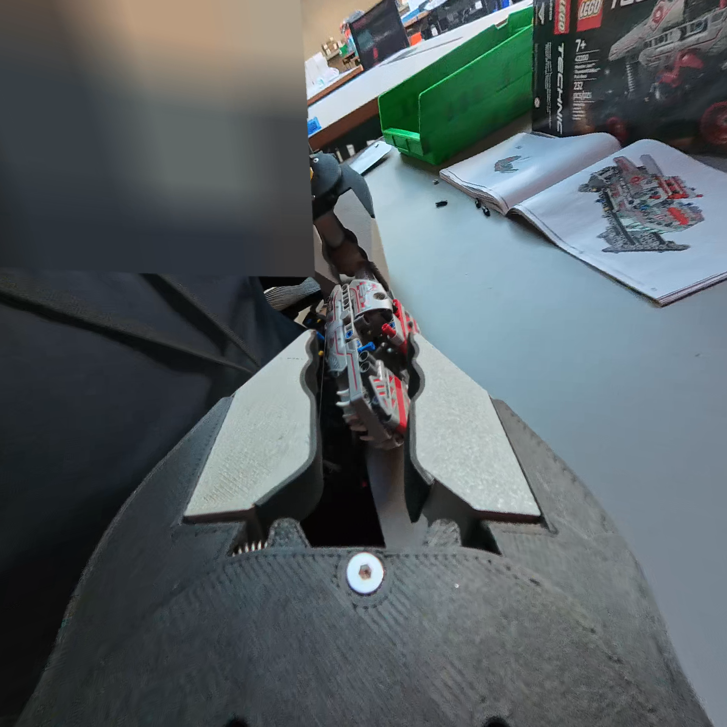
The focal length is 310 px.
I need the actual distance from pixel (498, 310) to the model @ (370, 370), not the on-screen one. That's roughly 14.6 cm.
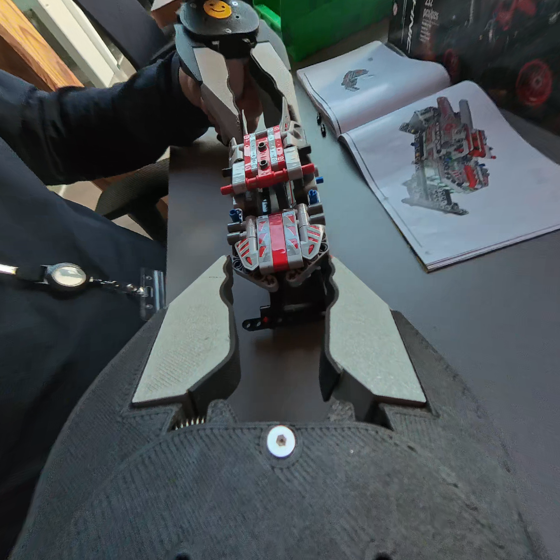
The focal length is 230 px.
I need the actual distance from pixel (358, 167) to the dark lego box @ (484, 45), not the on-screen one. That's roughly 14.8 cm.
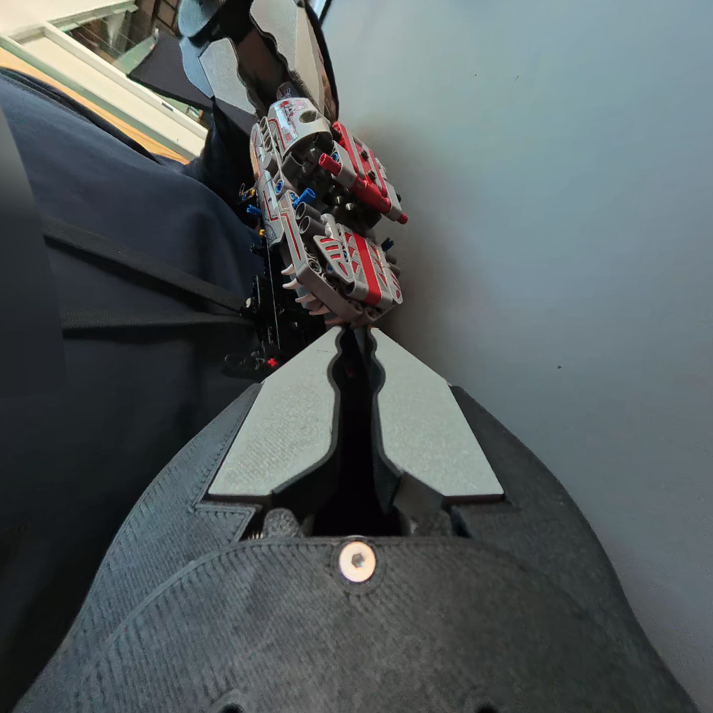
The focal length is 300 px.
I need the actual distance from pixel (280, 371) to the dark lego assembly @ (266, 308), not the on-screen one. That's roughly 6.6 cm.
